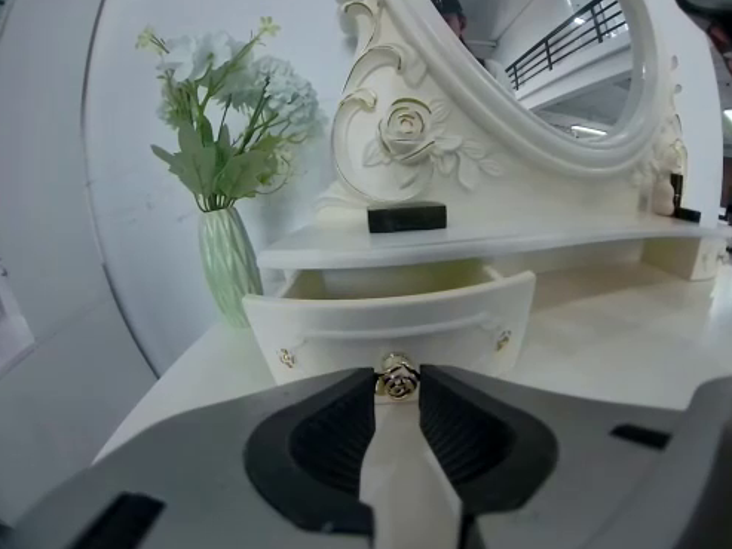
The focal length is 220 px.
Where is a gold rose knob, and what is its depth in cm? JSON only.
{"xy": [394, 380], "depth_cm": 10.2}
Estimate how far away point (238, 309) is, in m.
0.192
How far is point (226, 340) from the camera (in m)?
0.187
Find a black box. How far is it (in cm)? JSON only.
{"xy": [406, 220], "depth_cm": 17.0}
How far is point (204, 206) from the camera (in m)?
0.174
